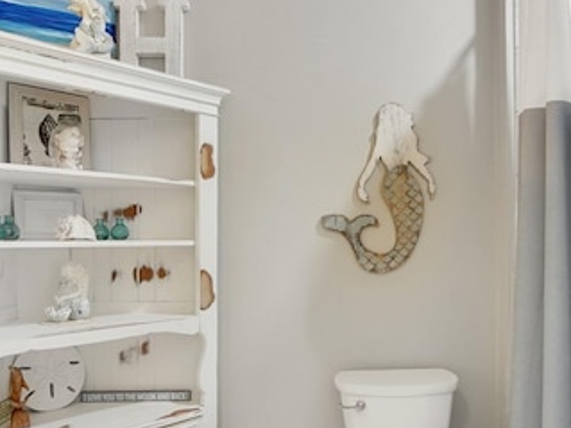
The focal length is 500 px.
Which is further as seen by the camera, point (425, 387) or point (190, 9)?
point (190, 9)

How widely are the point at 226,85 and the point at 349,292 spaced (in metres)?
0.93

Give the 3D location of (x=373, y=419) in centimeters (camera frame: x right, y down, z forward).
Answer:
(30, 70, 164)

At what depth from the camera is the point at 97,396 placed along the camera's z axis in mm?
1907

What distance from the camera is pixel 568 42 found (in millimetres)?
1389

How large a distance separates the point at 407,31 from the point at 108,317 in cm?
154

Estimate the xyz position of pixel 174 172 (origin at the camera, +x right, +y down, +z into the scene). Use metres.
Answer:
(-0.41, -0.15, 1.96)

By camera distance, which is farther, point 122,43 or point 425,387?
point 122,43

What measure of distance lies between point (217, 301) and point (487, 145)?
3.92 feet

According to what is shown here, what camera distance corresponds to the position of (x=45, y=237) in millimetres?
1872

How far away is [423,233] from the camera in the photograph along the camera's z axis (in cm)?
190

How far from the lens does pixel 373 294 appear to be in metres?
1.90

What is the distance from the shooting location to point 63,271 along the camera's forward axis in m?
1.78

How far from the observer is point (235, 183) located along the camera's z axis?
1.98m

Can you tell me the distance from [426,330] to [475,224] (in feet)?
1.47

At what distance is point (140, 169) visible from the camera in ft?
6.46

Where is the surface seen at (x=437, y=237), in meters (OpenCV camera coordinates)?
(0.59, 0.09, 1.89)

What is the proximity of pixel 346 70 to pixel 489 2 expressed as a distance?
0.60 meters

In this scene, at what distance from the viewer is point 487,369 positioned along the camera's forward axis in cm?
184

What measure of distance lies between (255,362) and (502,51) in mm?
1510
